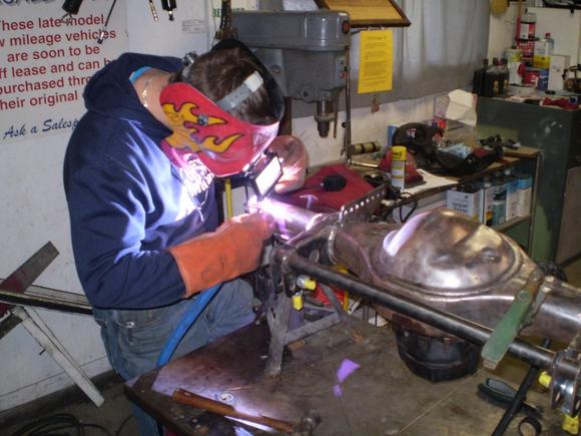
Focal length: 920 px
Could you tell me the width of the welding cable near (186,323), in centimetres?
My estimate is 2.9 centimetres.

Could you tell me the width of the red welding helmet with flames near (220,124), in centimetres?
My estimate is 27.2 centimetres.

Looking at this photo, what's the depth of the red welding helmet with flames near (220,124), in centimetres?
About 222.6 centimetres from the camera.

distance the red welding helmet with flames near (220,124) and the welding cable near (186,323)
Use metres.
Best guess: 0.495 metres.

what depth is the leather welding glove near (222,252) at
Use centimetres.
I'd say 222.5 centimetres.

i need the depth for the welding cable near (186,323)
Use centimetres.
About 228.4 centimetres from the camera.

